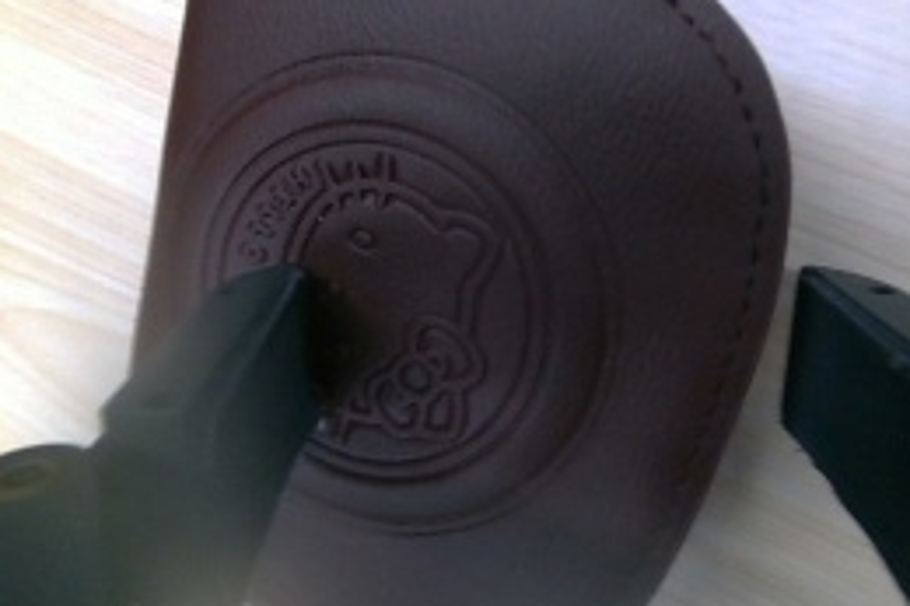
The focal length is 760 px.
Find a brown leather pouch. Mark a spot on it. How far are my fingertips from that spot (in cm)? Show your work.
Where the fingertips would meet: at (538, 310), depth ≈ 11.2 cm
Brown leather pouch: at (477, 131), depth ≈ 9.2 cm
Ahead = object depth − fingertip depth = 9.2 − 11.2 = -2.0 cm
Right of the fingertips ≈ -0.9 cm
Down from the fingertips ≈ -2.3 cm
Straight-line distance = √(ahead² + right² + down²) = √((-2.0)² + (-0.9)² + (-2.3)²) = 3.2 cm
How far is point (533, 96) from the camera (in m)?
0.090
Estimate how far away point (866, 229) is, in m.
0.108
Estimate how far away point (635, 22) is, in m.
0.086
